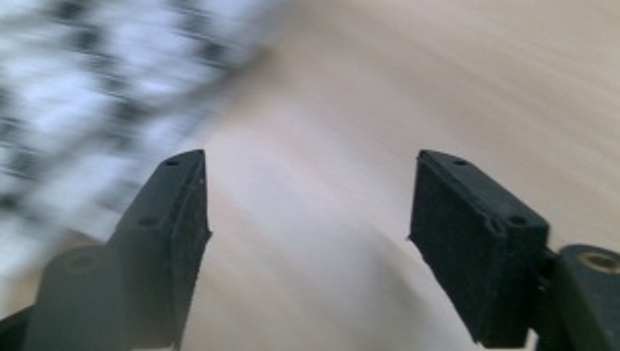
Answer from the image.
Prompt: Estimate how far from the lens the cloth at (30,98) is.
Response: 12.9 centimeters

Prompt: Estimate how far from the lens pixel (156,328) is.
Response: 7.2 centimeters

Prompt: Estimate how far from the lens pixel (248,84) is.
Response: 15.9 centimeters

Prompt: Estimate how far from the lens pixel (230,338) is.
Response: 12.1 centimeters

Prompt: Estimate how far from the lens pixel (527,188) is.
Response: 14.0 centimeters

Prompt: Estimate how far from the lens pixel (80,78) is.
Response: 13.4 centimeters

